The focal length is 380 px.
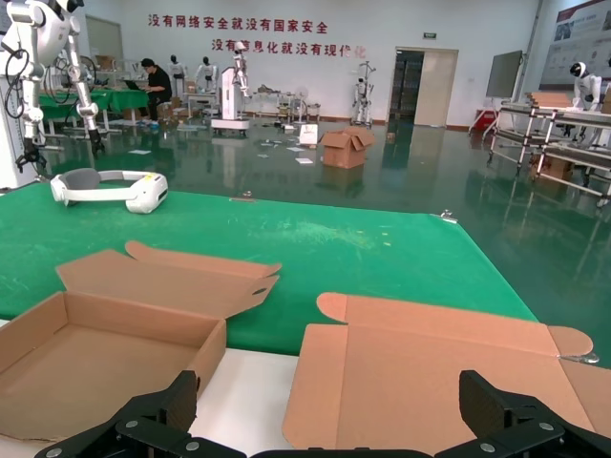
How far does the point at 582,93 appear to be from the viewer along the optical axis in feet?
12.711

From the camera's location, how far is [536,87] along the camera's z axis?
584.5cm

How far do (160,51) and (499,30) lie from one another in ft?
18.954

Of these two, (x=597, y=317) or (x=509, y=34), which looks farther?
(x=509, y=34)

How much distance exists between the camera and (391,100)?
6.599 metres

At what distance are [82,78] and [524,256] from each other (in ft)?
11.188

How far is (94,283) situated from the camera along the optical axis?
0.551 m

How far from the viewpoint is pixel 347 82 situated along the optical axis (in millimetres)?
6504

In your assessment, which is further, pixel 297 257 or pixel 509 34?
pixel 509 34

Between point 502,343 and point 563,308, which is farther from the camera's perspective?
point 563,308

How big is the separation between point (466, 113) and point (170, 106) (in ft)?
17.402

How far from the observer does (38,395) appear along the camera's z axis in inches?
16.14

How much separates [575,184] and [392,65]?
3.586m

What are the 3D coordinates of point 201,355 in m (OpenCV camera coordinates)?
(-0.117, 0.139, 0.414)

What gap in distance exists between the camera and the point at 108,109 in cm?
626.4

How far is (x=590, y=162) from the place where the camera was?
11.378ft

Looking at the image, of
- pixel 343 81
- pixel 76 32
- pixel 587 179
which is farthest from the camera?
pixel 343 81

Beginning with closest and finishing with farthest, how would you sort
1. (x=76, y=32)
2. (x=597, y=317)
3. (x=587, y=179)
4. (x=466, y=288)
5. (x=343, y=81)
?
(x=466, y=288), (x=597, y=317), (x=76, y=32), (x=587, y=179), (x=343, y=81)

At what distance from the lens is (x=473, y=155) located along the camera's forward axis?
564.8 centimetres

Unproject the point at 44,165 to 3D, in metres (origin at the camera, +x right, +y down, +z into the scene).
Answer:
(-1.736, -0.430, 2.444)

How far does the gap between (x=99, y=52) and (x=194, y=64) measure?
1720mm

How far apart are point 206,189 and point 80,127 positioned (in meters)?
3.712

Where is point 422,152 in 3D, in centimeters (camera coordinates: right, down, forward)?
(172.8, -117.6, 559.6)
